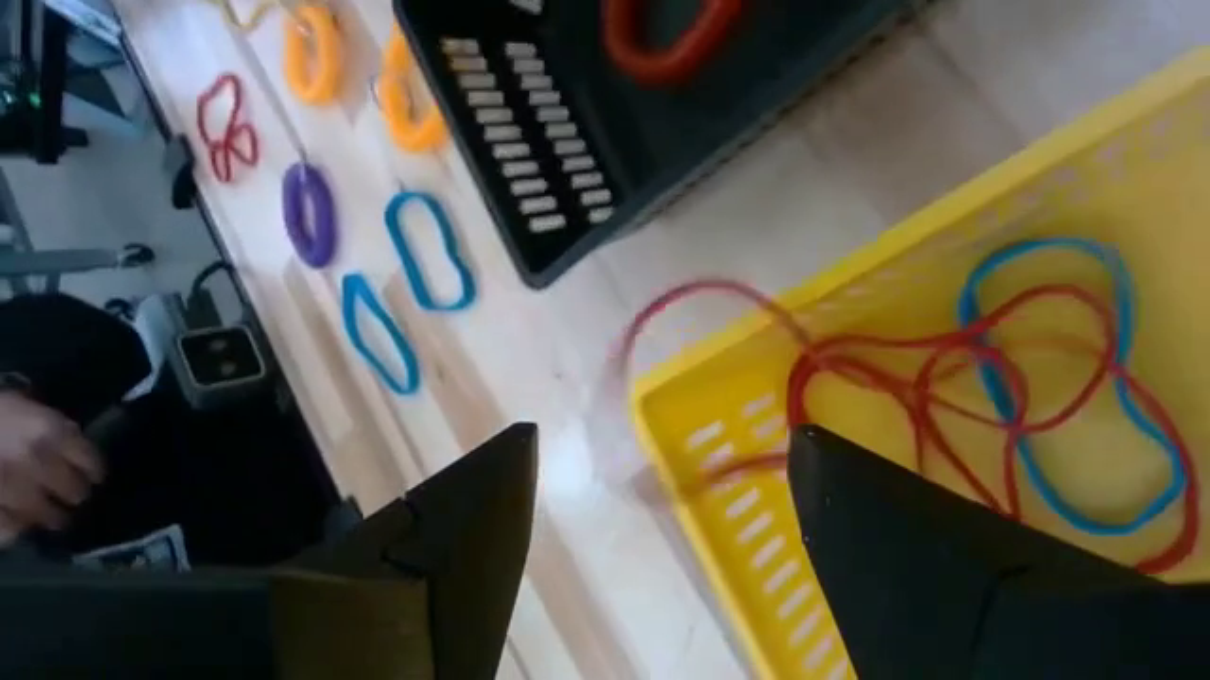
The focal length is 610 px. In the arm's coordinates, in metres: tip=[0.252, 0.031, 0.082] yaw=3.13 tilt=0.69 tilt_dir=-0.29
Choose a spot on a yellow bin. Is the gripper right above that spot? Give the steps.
Yellow bin: pixel (1140, 187)
Where the gripper would land: (834, 364)
Gap right in the image ≈ 0.062 m
Gap up in the image ≈ 0.048 m
Image right, in the arm's axes = (cos(yaw), sin(yaw)) = (cos(3.13), sin(3.13)) = (-1.000, 0.012)
Image up, in the arm's axes = (-sin(yaw), cos(yaw)) = (-0.012, -1.000)
Move = gap right · image right + gap up · image up = 0.062 · (-1.000, 0.012) + 0.048 · (-0.012, -1.000) = (-0.063, -0.047) m
Goal = tip + move = (0.252, 0.031) + (-0.063, -0.047) = (0.189, -0.016) m
Length of the move = √((-0.063)² + (-0.047)²) = 0.079 m
Lined up (within 0.02 m)? 0.079 ≥ 0.02, so no
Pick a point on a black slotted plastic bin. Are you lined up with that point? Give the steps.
Black slotted plastic bin: pixel (590, 144)
Where the gripper would land: (834, 364)
Gap right in the image ≈ -0.089 m
Gap up in the image ≈ 0.069 m
Image right, in the arm's axes = (cos(yaw), sin(yaw)) = (cos(3.13), sin(3.13)) = (-1.000, 0.012)
Image up, in the arm's axes = (-sin(yaw), cos(yaw)) = (-0.012, -1.000)
Move = gap right · image right + gap up · image up = -0.089 · (-1.000, 0.012) + 0.069 · (-0.012, -1.000) = (0.088, -0.070) m
Goal = tip + move = (0.252, 0.031) + (0.088, -0.070) = (0.340, -0.039) m
Length of the move = √(0.088² + (-0.070)²) = 0.112 m
Lined up (within 0.02 m)? 0.112 ≥ 0.02, so no
